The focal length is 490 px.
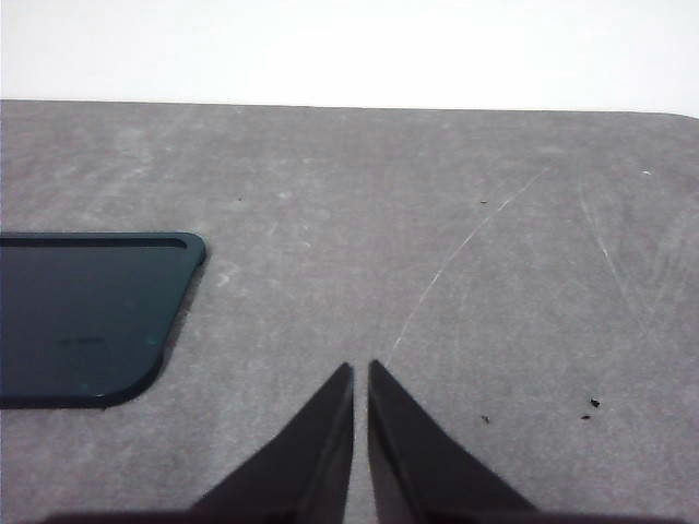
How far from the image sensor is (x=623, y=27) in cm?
64.5

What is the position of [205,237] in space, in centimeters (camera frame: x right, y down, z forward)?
(-12.2, -1.9, 39.6)

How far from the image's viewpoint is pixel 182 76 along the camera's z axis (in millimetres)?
668

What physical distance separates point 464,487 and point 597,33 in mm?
729

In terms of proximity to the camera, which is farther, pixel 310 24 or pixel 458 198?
pixel 310 24

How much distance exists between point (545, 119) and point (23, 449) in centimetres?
67.5

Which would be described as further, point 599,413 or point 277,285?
point 277,285

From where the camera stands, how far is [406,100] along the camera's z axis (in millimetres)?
692

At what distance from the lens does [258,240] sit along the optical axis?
1.293 feet

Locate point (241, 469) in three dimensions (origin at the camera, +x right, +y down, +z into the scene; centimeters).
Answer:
(-1.8, 3.2, 7.6)

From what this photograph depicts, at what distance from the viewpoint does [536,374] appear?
0.28 m

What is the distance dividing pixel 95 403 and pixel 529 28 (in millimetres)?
647

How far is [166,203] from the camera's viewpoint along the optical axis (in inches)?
17.33

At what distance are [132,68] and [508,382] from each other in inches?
24.89

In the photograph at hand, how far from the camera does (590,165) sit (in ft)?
1.81

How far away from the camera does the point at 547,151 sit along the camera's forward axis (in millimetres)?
582

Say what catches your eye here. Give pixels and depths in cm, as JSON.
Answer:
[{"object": "plate", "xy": [82, 317], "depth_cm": 30.5}]

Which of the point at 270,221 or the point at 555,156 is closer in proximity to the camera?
the point at 270,221
